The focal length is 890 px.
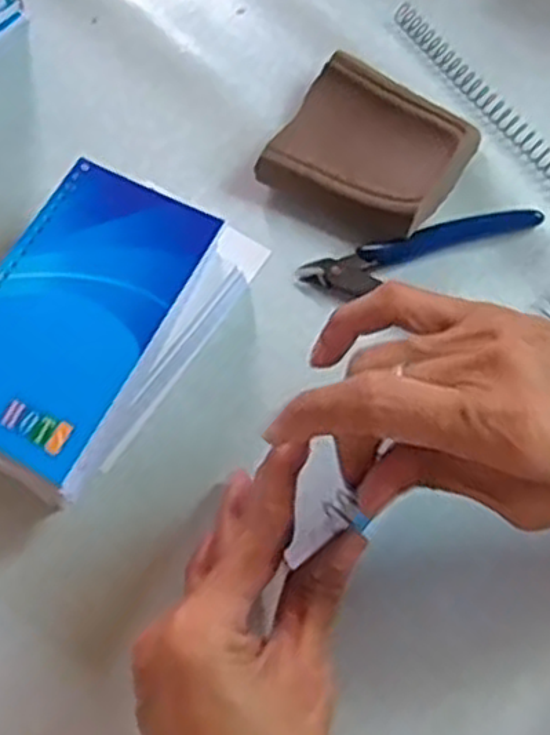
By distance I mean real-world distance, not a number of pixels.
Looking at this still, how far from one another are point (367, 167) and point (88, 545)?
0.213m

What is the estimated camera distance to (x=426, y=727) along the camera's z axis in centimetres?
36.9

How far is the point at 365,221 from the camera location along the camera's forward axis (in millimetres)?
433

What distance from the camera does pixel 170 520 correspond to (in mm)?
408

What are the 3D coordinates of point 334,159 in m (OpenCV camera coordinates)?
(0.030, -0.104, 0.435)

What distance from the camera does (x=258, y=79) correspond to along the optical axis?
0.478 metres

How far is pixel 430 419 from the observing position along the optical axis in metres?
0.264

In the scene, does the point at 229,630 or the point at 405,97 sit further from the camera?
the point at 405,97

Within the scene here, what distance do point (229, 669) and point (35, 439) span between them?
127mm

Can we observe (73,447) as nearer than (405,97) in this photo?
Yes

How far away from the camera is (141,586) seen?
39.9 centimetres

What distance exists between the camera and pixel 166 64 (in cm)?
48.6

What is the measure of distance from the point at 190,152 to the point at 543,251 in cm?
18.9

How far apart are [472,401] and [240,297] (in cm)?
19.5

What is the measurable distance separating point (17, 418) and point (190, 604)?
0.395 feet

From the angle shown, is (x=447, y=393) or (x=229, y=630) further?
(x=229, y=630)

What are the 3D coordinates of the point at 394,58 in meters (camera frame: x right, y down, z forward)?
(0.067, -0.172, 0.475)

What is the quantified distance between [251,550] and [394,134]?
8.84 inches

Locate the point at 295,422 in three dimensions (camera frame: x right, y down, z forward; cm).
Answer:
(0.7, 1.5, 28.2)

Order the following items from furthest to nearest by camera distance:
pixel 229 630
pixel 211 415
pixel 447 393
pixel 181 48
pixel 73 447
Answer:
pixel 181 48 > pixel 211 415 > pixel 73 447 > pixel 229 630 > pixel 447 393

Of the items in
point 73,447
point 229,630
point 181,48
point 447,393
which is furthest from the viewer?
point 181,48

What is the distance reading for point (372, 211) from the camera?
16.89 inches

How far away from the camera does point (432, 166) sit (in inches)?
16.79
